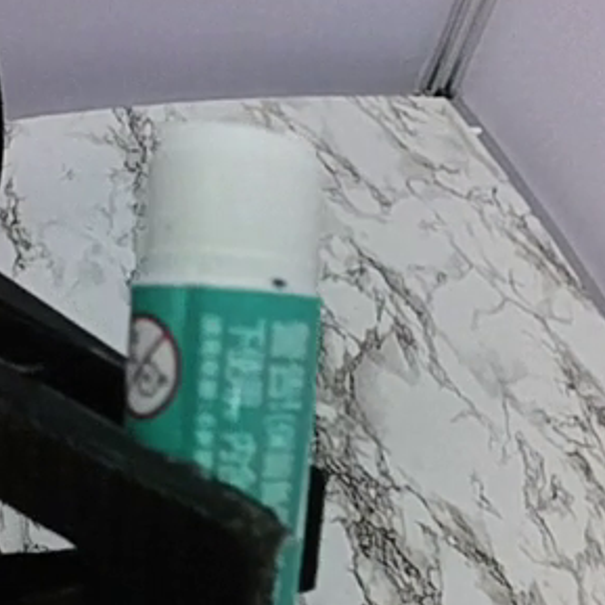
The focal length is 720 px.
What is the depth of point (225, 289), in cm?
6.5
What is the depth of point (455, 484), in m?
0.470
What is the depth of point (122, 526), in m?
0.061
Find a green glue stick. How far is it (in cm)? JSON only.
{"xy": [227, 310], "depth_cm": 6.5}
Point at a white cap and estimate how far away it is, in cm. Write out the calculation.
Pixel: (235, 187)
Edge pixels: (148, 199), (322, 211)
Size in the image = √((322 - 148)² + (211 - 199)²) = 174 px
Real size ≈ 1.7 cm
Distance = focal length × real size / size in the image = 720 × 1.7 / 174 = 7.0 cm
